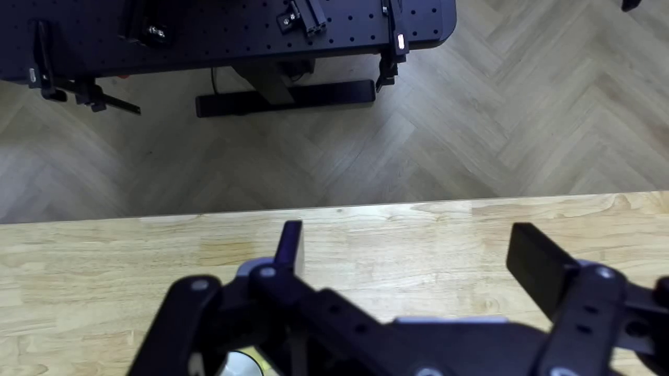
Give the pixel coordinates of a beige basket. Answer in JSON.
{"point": null}
does the wood-patterned floor at pixel column 444, row 157 sit further than 2000 millimeters away from the lens
Answer in JSON.
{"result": false}
